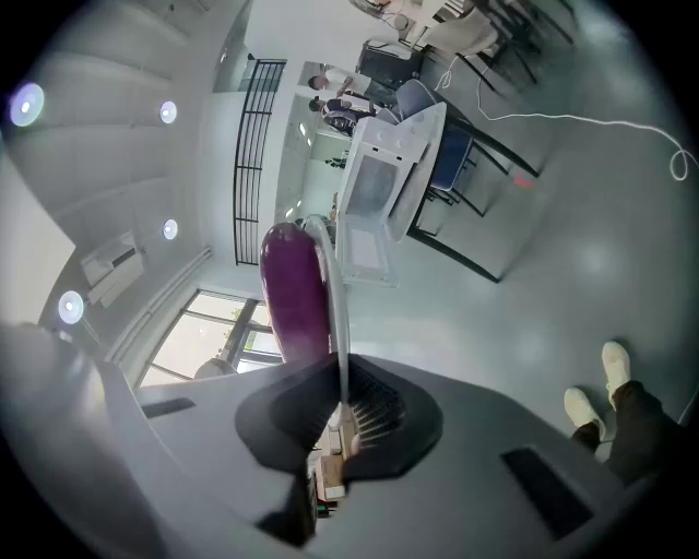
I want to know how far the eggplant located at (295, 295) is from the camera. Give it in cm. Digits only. 11.1
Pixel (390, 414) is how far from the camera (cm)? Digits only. 6.6
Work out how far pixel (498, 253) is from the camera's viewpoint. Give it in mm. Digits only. 820
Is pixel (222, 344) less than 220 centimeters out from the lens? no
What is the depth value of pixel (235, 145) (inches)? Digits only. 120.5
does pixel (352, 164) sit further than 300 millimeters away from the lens yes
